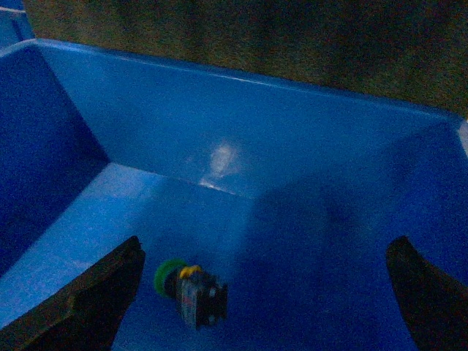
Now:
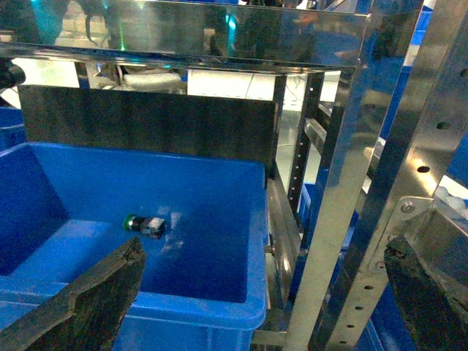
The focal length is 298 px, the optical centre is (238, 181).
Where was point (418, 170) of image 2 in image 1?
out of view
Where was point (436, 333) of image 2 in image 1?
on the gripper
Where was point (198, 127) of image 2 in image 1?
[336, 26]
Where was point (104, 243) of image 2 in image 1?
[154, 212]
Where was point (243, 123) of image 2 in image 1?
[447, 21]
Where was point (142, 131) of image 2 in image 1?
[219, 29]
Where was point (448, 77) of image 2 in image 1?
out of view
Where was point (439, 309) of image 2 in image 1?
on the gripper
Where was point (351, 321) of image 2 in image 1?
out of view
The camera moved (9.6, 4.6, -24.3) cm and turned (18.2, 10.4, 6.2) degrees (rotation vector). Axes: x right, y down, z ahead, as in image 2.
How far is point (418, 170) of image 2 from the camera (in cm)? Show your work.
In image 1: out of view, so can't triangulate
Estimated depth ≈ 30.7 cm
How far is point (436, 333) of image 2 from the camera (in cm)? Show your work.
In image 1: it moves with the camera, so can't triangulate
Estimated depth ≈ 7.7 cm
